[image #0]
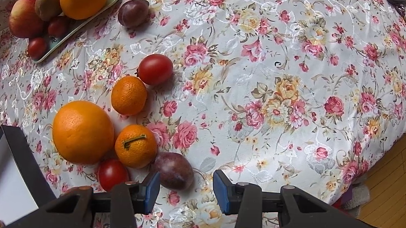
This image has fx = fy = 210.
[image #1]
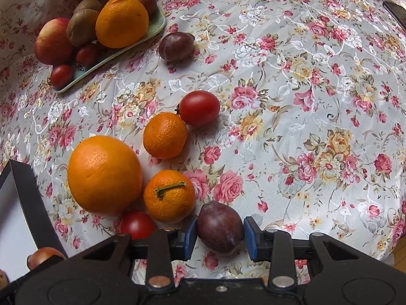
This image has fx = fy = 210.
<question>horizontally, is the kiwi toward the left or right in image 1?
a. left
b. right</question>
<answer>a</answer>
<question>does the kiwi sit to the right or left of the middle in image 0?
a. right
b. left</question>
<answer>b</answer>
